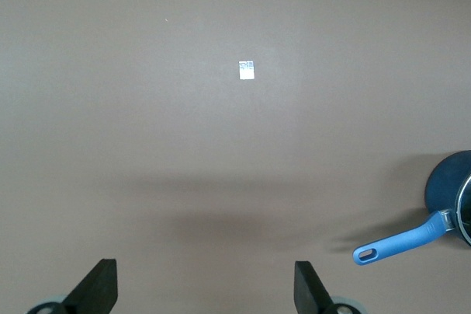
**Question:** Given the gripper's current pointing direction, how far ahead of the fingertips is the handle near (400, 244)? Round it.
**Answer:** 11in

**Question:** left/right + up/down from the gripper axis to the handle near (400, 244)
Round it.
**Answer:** Right by 11in, then down by 4in

